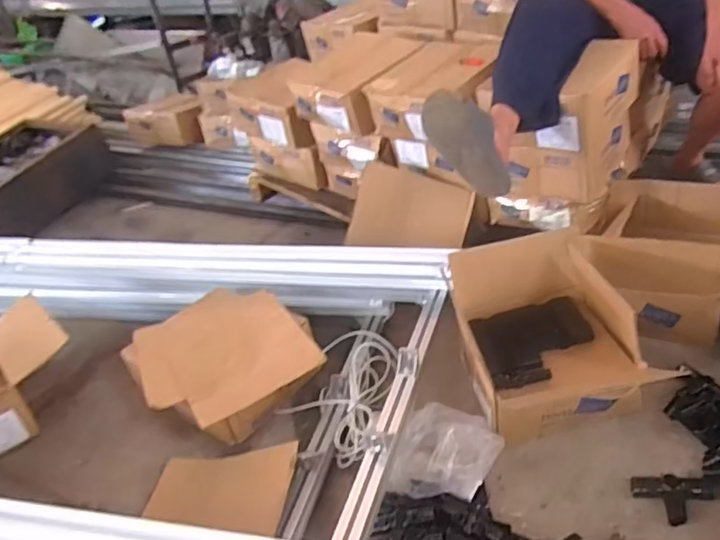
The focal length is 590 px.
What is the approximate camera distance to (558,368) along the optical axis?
1.111 metres

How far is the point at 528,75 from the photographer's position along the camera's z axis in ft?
4.119

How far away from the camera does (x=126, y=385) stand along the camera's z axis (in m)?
1.409

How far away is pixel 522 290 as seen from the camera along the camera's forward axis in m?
1.260

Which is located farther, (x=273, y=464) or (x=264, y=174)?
(x=264, y=174)

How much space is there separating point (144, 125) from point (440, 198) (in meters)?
1.632

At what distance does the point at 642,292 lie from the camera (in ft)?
3.978

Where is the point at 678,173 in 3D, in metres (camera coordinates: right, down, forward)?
(0.985, -0.301, 1.692)

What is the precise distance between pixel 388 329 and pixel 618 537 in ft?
2.471

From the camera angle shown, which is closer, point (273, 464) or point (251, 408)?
point (273, 464)

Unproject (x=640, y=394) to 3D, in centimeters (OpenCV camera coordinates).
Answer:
(56.8, 25.2, 111.2)

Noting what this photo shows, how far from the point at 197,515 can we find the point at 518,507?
0.574 meters

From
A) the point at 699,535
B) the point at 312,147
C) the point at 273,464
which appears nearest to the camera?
the point at 699,535

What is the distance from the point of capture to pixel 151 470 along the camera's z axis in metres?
1.297

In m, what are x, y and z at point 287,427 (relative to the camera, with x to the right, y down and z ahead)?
(-0.143, 0.329, 1.259)

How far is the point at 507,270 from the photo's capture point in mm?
1261

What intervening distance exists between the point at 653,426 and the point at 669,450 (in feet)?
0.231

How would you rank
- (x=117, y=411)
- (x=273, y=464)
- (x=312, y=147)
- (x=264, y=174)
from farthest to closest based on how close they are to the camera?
(x=264, y=174) → (x=312, y=147) → (x=117, y=411) → (x=273, y=464)

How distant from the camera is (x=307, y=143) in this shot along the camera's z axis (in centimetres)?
184.6

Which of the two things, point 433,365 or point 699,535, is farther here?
point 433,365

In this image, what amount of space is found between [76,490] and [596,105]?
1349 millimetres

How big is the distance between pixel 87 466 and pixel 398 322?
0.736 metres

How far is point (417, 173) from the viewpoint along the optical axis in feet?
5.282
